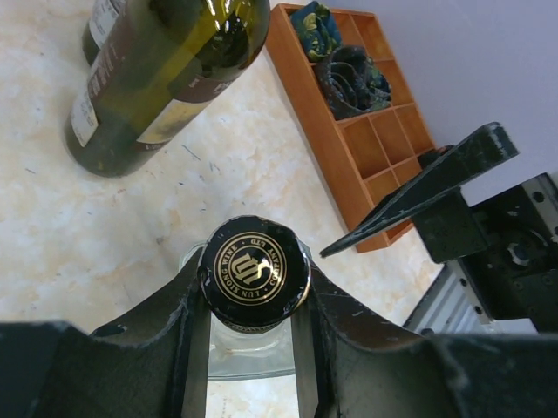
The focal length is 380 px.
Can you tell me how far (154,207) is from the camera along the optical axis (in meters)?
0.345

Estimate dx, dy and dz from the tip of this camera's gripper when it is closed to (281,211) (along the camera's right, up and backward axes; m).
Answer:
(0.012, 0.017, -0.304)

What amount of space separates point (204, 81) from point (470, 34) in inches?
21.67

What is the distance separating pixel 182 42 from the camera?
0.611 feet

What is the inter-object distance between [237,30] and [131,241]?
0.685 ft

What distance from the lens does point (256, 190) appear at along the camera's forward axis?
0.436 metres

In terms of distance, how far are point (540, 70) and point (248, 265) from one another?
637 mm

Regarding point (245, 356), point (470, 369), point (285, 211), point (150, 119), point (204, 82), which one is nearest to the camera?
point (470, 369)

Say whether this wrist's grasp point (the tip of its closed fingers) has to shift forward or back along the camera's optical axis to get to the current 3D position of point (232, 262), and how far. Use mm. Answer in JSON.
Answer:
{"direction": "back", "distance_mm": 51}

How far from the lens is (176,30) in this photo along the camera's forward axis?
0.599ft

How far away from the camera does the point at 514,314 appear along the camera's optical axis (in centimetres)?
24.1

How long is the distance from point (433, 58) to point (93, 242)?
597 mm

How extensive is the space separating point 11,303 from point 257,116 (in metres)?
0.329

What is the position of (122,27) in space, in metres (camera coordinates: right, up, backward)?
(-0.085, 0.099, -0.198)

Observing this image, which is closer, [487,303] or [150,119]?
[150,119]

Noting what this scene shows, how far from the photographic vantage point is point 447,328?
61.8 centimetres

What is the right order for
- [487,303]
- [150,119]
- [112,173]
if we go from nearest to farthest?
1. [150,119]
2. [487,303]
3. [112,173]

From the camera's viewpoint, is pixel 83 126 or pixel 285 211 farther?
pixel 285 211

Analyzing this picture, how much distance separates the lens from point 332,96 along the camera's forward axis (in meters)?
0.480

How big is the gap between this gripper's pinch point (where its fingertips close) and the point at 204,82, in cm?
11.1

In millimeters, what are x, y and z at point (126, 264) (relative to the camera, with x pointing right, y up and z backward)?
(-131, -47, -314)

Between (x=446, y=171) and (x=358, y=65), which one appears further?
(x=358, y=65)

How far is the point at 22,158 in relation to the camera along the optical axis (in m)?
0.281

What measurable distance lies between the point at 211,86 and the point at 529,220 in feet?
0.636

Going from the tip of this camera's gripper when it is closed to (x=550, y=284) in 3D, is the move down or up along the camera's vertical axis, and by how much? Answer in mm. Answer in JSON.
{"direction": "down", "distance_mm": 20}

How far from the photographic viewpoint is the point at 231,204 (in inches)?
16.01

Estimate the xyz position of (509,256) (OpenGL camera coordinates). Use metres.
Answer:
(0.138, -0.029, -0.234)
